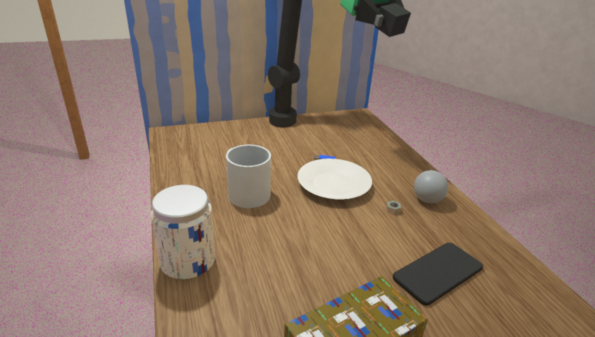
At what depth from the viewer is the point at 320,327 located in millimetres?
529

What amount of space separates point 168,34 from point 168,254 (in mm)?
606

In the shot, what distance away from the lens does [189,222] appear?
589 millimetres

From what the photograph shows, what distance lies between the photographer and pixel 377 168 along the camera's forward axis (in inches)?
37.63

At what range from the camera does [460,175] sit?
2418 millimetres

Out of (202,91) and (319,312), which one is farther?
(202,91)

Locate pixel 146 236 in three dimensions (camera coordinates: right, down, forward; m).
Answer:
(-0.673, 0.306, 1.842)

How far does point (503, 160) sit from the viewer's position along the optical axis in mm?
2595

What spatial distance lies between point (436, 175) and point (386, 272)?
24.6 centimetres

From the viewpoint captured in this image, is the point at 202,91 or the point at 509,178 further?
the point at 509,178

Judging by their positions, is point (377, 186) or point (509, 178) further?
point (509, 178)

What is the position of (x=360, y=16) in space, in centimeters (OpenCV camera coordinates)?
(12.6, -30.1, 81.7)

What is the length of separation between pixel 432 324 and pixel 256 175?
1.267ft

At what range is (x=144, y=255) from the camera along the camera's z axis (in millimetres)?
1745

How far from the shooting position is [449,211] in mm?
823

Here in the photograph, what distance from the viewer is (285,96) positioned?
1085 millimetres

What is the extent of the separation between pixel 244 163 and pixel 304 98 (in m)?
0.422
